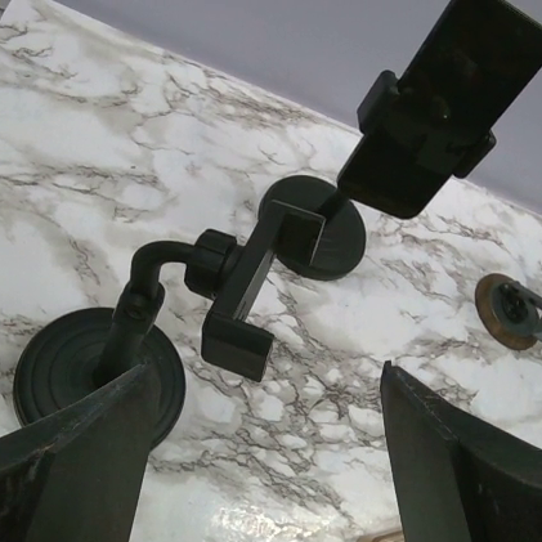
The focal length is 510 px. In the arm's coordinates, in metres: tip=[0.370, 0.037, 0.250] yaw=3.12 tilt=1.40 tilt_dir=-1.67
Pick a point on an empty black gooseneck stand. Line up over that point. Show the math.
Empty black gooseneck stand: pixel (224, 276)
Spot straight below the gripper: (131, 495)
Error right in the image ≈ -0.009 m, ignoring height (the point only appears right of the landing spot because of the viewpoint)
Error up in the image ≈ 0.048 m
Image right, in the arm's axes = (cos(yaw), sin(yaw)) = (cos(3.12), sin(3.12)) = (-1.000, 0.022)
Image up, in the arm's axes = (-sin(yaw), cos(yaw)) = (-0.022, -1.000)
Move = error right · image right + error up · image up = -0.009 · (-1.000, 0.022) + 0.048 · (-0.022, -1.000) = (0.008, -0.048) m
New position = tip + move = (0.370, 0.037) + (0.008, -0.048) = (0.378, -0.011) m
Distance to move = √(0.008² + (-0.048)²) = 0.049 m
Already lined up (within 0.02 m)? 0.049 ≥ 0.02, so no
